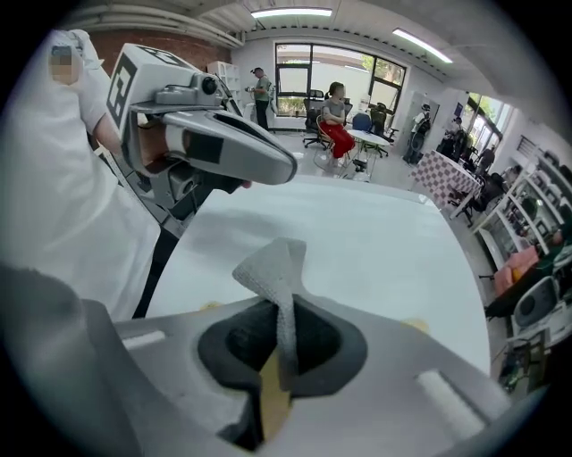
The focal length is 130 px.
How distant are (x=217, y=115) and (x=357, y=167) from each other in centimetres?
149.2

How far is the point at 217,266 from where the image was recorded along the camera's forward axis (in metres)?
0.18

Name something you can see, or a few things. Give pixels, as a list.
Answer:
- cloth (273, 267)

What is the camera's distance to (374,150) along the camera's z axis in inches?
107.41

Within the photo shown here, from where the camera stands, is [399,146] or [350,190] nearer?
[350,190]

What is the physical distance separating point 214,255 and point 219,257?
0.034 feet

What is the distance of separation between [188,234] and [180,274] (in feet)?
0.25

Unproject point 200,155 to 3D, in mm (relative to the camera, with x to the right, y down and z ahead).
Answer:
(-57, -47, 74)

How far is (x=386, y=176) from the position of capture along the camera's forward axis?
2152 mm

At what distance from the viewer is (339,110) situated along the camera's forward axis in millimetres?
1432

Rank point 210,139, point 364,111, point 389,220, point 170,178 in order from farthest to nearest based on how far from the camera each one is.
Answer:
point 364,111, point 389,220, point 170,178, point 210,139

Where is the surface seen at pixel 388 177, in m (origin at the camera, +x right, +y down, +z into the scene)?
(1.945, -0.960, 2.129)

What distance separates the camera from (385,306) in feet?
0.47

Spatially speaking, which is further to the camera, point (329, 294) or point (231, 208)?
point (231, 208)

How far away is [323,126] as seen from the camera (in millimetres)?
1581

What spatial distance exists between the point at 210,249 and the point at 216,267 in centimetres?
3.5

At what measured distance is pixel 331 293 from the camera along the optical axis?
159mm

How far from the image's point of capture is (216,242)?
0.20 meters
